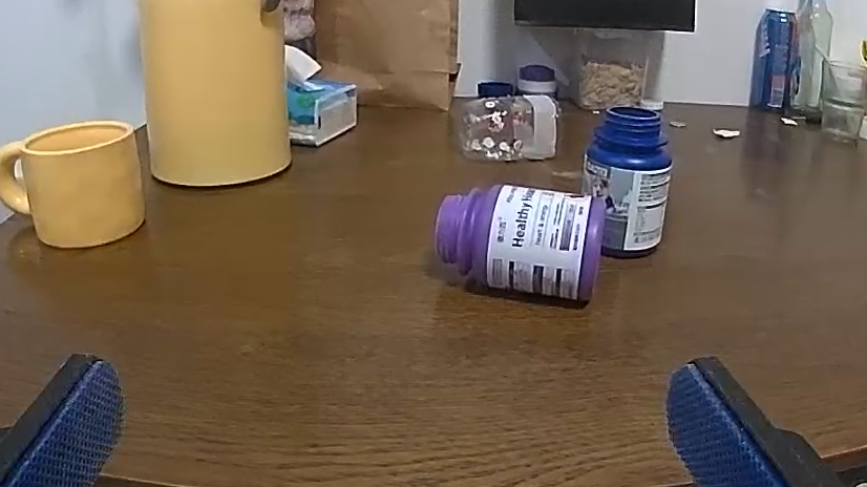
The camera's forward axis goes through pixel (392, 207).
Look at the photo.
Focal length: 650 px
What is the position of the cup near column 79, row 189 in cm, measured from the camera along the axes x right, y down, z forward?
(-22.3, 1.3, 42.5)
